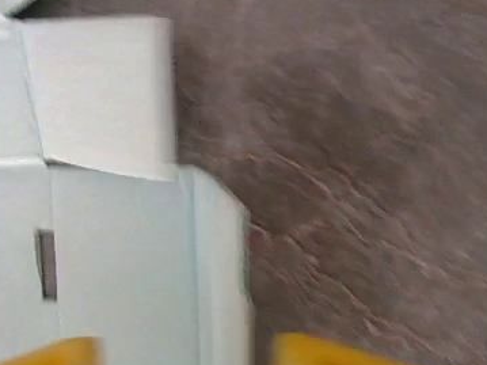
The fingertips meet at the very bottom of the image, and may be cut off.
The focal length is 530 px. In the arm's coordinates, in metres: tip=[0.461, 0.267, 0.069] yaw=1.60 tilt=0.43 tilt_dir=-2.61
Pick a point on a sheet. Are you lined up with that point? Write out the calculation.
Sheet: pixel (213, 299)
Spot straight below the gripper: (223, 281)
Error right in the picture ~ -0.002 m
Error up in the picture ~ -0.005 m
Picture right, in the arm's axes = (cos(yaw), sin(yaw)) = (cos(1.60), sin(1.60)) = (-0.029, 1.000)
Picture up, in the arm's axes = (-sin(yaw), cos(yaw)) = (-1.000, -0.029)
Move = error right * picture right + error up * picture up = -0.002 * (-0.029, 1.000) + (-0.005) * (-1.000, -0.029) = (0.005, -0.002) m
New position = tip + move = (0.461, 0.267) + (0.005, -0.002) = (0.466, 0.265) m
Distance to move = sqrt(0.005**2 + (-0.002)**2) = 0.005 m
Lined up (within 0.02 m)? 0.005 < 0.02, so yes
